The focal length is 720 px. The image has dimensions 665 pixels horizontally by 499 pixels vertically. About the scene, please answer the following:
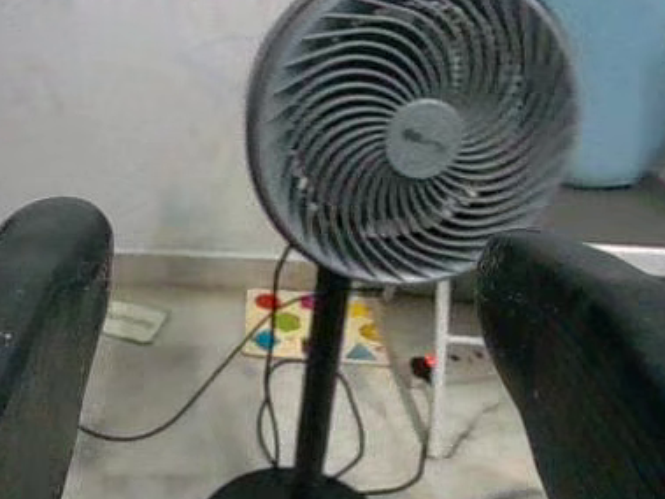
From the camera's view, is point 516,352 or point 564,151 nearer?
point 516,352

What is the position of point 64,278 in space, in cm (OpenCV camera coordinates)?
(-2.9, 0.3, 7.4)

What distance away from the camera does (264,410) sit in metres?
1.17

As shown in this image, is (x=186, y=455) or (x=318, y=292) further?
(x=186, y=455)

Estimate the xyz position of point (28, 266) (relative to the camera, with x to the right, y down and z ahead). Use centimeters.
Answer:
(-3.2, 0.2, 7.3)

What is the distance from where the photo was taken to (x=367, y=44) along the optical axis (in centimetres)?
50.9

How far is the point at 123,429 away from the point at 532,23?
0.85 meters

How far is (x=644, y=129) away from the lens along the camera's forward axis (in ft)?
3.75

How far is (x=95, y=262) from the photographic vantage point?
0.09 meters

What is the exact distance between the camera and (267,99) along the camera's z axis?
1.672 ft

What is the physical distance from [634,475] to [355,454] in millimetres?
1082

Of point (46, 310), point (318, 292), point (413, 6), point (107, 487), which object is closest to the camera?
point (46, 310)

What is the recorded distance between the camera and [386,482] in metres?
1.08

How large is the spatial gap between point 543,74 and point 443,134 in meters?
0.09

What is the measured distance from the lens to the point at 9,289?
69 millimetres

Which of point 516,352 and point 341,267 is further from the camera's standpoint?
point 341,267

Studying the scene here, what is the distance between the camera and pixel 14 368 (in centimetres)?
6.1

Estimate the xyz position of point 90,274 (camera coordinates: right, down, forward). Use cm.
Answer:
(-3.0, 0.3, 8.5)

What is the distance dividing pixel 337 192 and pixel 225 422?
0.68 meters

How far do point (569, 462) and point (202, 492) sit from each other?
101.4 centimetres

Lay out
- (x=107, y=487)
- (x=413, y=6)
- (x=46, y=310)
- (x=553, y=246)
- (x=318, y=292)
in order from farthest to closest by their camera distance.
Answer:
1. (x=107, y=487)
2. (x=318, y=292)
3. (x=413, y=6)
4. (x=553, y=246)
5. (x=46, y=310)

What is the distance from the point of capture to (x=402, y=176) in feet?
1.82
